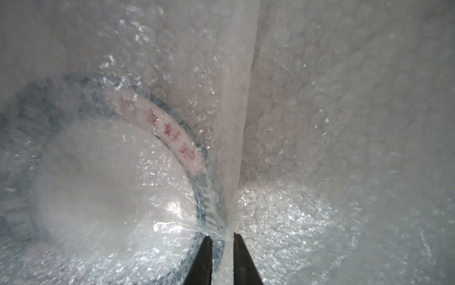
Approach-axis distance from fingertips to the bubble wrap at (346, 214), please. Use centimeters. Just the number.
3.0
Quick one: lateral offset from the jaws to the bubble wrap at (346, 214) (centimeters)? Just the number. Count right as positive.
9.8
